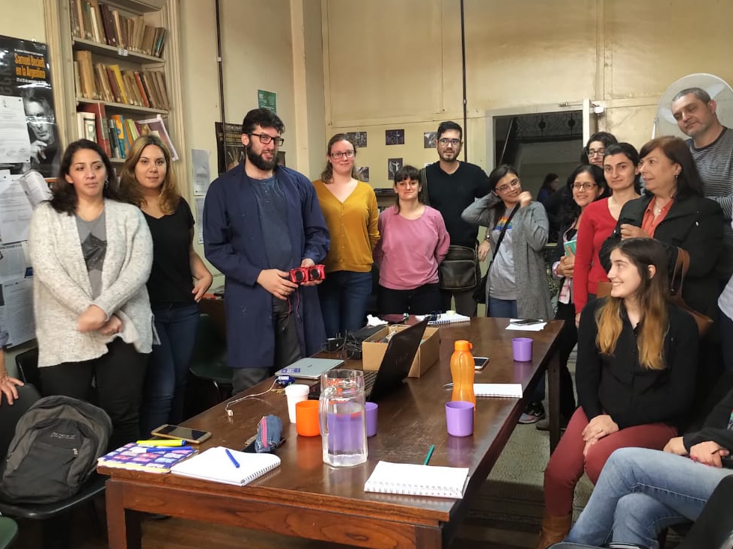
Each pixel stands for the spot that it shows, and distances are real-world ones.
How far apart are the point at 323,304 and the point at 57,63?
1826 millimetres

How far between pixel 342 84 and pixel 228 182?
3.47 metres

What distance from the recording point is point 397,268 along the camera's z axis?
151 inches

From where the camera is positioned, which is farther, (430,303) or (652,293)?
(430,303)

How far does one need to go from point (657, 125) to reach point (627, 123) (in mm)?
709

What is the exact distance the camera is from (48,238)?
2.48 meters

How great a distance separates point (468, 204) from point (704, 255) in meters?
1.86

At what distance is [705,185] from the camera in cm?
314

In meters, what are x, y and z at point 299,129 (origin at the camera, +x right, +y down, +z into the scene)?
(-0.58, -1.25, 5.90)

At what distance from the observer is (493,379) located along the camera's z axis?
2216 mm

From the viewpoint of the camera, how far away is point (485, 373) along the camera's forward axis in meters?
2.29

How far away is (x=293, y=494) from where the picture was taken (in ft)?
4.73

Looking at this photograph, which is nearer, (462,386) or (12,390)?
(462,386)

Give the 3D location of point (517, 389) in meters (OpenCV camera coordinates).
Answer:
(0.45, 0.34, 2.07)

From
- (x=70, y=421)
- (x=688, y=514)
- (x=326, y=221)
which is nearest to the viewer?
(x=688, y=514)

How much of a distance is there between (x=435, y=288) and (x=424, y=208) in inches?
18.2

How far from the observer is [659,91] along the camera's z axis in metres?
5.35

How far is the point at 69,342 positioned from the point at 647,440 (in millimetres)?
1999

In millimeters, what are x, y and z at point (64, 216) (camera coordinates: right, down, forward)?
(-1129, -217, 2531)

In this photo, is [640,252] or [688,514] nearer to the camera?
[688,514]

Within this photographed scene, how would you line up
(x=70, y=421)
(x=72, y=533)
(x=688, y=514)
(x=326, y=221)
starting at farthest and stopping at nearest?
(x=326, y=221)
(x=72, y=533)
(x=70, y=421)
(x=688, y=514)

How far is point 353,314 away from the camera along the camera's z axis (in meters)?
3.80

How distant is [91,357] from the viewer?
2.52 metres
